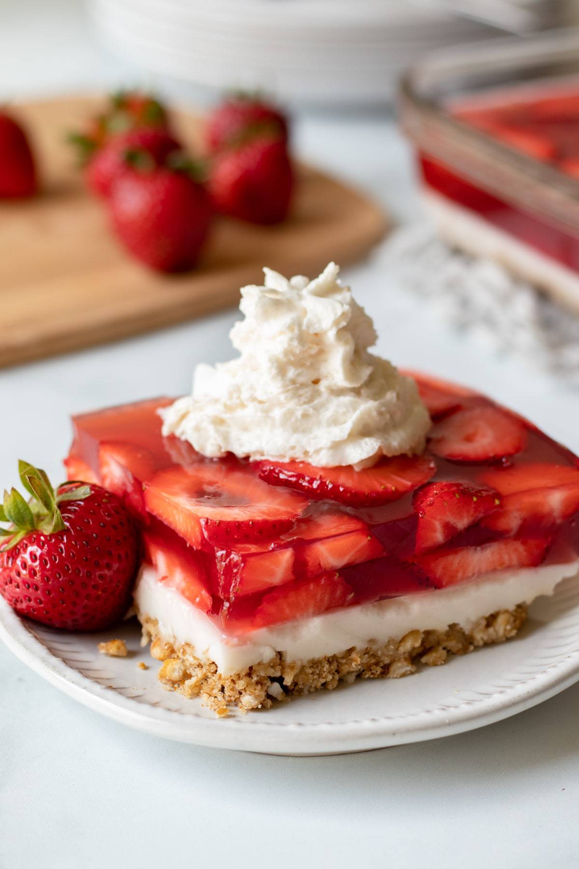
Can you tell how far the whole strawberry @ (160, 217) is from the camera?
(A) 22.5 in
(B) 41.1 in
(A)
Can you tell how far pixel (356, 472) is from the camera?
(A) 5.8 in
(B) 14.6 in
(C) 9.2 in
(B)
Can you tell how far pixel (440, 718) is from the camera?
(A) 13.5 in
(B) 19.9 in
(A)
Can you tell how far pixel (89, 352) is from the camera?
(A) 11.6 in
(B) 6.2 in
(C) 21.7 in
(C)
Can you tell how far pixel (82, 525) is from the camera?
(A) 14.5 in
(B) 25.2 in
(A)
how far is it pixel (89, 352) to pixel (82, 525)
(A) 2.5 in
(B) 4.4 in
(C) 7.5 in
(C)
